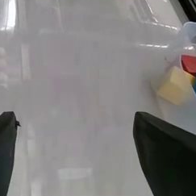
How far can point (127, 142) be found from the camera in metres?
0.302

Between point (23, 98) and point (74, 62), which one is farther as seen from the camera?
point (74, 62)

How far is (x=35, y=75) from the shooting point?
0.967ft

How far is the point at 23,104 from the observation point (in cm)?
26.8

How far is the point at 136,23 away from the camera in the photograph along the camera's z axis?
1.421 feet

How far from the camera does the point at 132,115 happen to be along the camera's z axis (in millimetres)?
327

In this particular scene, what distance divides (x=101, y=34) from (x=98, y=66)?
64 mm

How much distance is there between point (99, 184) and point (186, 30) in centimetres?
20.3

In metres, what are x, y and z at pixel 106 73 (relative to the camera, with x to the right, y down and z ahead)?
(0.010, -0.032, 0.346)

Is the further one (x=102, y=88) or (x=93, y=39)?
(x=93, y=39)

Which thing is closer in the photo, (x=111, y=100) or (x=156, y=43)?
(x=111, y=100)

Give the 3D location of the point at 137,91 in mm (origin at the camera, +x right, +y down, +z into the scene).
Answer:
(49, -9, 351)

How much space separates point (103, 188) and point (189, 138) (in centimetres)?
19.2

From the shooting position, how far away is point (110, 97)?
0.326 metres

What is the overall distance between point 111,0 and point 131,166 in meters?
0.280

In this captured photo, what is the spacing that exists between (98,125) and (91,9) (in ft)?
0.657

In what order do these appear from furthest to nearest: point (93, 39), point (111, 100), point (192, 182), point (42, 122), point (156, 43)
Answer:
point (156, 43) > point (93, 39) > point (111, 100) > point (42, 122) > point (192, 182)

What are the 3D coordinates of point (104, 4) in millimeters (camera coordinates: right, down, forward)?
(10, -152, 427)

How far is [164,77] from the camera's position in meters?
0.347

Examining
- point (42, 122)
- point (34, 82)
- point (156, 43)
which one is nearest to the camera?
point (42, 122)

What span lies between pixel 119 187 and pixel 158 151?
0.627 feet

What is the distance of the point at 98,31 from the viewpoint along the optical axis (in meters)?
0.384

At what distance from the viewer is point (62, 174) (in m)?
0.249
